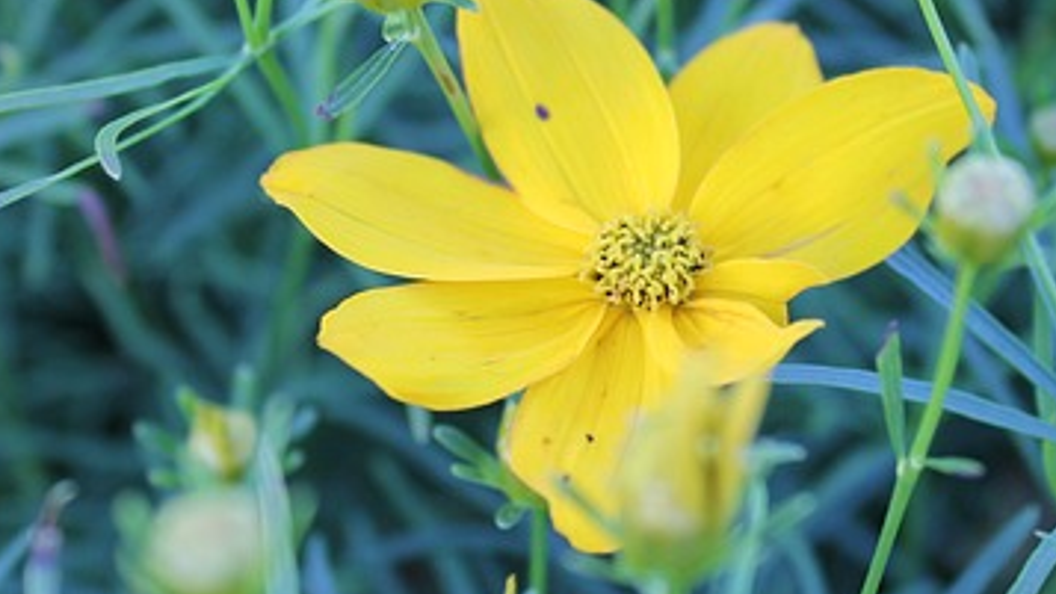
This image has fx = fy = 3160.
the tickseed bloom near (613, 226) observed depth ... 22.8 cm
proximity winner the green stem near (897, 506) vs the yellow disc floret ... the green stem
